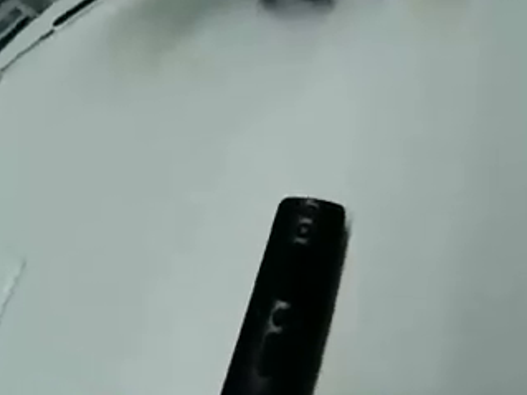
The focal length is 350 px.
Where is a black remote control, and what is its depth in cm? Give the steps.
Location: (275, 339)
Edge pixels: (240, 333), (321, 358)
Size in the image = sqrt((321 - 240)^2 + (358 - 333)^2) = 85 px
Actual size ≈ 4.1 cm
Depth = focal length * actual size / size in the image = 350 * 4.1 / 85 = 16.9 cm
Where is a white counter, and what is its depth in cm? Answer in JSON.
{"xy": [493, 235], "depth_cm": 16.5}
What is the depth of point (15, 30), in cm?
159.6
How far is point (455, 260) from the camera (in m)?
0.17
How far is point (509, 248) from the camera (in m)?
0.16
